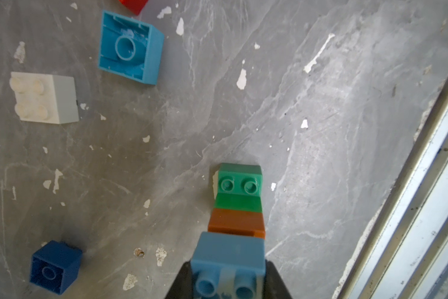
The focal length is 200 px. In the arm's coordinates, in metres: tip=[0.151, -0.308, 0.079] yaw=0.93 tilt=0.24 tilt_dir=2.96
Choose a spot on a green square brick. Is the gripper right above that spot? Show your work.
Green square brick: at (238, 178)
Going straight down, the gripper lands at: (223, 273)
Gap right in the picture: about 0.005 m
Gap up in the picture: about 0.026 m
Picture right, in the arm's axes = (cos(yaw), sin(yaw)) = (cos(0.93), sin(0.93)) = (0.598, 0.802)
Picture up, in the arm's axes = (-sin(yaw), cos(yaw)) = (-0.802, 0.598)
Move = gap right * picture right + gap up * picture up = 0.005 * (0.598, 0.802) + 0.026 * (-0.802, 0.598) = (-0.018, 0.020) m
Goal = tip + move = (0.151, -0.308) + (-0.018, 0.020) = (0.133, -0.288) m
Distance to move = sqrt((-0.018)^2 + 0.020^2) = 0.027 m
Lined up (within 0.02 m)? 0.027 >= 0.02, so no
